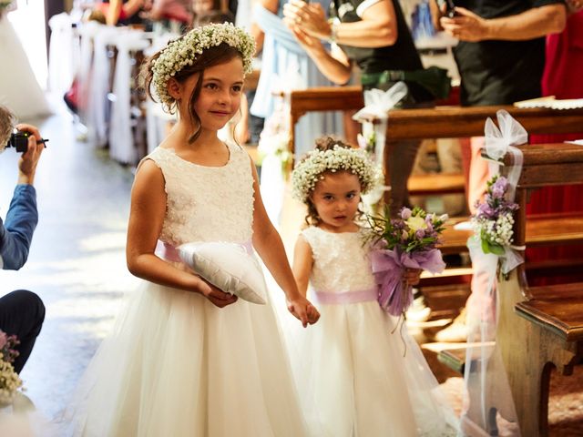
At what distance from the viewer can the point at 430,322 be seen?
4.74 m

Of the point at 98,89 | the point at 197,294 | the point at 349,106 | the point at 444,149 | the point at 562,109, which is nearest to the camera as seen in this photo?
the point at 197,294

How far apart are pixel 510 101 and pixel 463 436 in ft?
5.86

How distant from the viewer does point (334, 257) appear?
326 centimetres

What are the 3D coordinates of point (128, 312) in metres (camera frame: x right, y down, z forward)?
(-0.48, 0.28, 2.72)

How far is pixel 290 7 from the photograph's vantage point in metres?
4.71

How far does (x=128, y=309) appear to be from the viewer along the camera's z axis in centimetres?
273

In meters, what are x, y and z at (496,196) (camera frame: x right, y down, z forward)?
(0.73, -0.08, 3.28)

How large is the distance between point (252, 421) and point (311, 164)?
1036 mm

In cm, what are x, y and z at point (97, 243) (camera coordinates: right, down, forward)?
(-135, 17, 644)

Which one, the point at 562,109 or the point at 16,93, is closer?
the point at 562,109

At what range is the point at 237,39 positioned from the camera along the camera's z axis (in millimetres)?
2668

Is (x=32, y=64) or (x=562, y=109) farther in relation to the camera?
(x=32, y=64)

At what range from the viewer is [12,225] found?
9.44 ft

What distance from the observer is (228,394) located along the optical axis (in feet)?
8.41

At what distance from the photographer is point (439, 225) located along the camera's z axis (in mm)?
3154

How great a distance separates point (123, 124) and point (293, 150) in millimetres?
4374

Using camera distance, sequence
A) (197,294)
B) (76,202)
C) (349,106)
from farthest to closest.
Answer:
(76,202) > (349,106) > (197,294)

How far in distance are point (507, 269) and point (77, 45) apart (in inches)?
292

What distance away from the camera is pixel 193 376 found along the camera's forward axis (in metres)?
2.57

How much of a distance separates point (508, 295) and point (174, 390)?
1379mm

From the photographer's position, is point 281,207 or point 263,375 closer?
point 263,375

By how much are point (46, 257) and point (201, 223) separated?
371 cm
